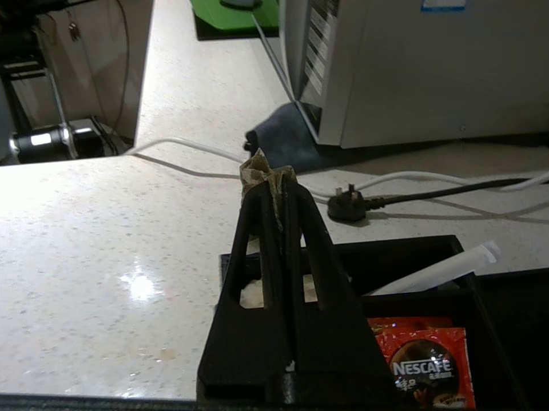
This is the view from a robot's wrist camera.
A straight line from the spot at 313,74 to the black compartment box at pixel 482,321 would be 304 mm long.
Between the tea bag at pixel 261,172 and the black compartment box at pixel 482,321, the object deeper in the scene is the black compartment box.
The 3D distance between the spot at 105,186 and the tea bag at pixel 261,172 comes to 340 mm.
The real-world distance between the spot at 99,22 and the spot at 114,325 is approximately 1273 mm.
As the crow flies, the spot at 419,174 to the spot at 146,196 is 300 mm.
